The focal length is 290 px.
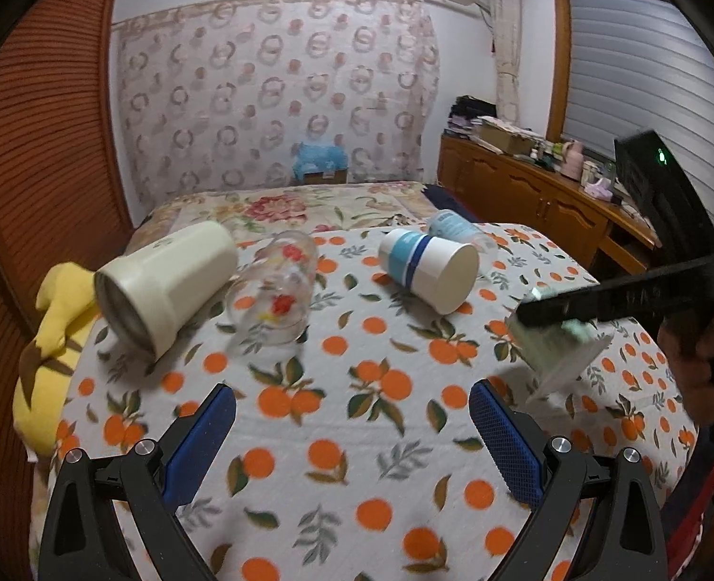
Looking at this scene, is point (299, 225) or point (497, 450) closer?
point (497, 450)

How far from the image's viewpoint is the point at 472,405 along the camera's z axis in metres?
0.10

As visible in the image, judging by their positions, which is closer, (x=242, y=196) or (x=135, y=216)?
(x=242, y=196)

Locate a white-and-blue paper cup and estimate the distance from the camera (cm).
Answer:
(427,269), 24.8 cm

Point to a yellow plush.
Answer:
(50,331)

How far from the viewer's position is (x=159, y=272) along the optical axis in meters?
0.19

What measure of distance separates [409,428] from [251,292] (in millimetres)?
194

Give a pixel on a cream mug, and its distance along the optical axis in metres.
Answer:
[164, 288], 0.186 metres

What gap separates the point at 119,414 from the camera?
0.515 ft

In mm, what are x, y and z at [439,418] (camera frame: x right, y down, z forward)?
(58, 89, 185)

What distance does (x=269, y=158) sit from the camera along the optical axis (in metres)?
1.86

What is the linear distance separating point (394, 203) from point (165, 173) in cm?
165.4

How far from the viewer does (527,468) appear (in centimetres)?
6.0

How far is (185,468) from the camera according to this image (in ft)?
0.20

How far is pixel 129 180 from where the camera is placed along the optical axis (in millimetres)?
1549

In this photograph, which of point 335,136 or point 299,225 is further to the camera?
point 335,136

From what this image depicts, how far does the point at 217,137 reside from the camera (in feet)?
5.40

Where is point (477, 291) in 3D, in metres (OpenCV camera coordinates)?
(0.133, 0.001, 0.305)

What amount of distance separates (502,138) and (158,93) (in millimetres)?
2291

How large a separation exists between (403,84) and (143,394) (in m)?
2.27
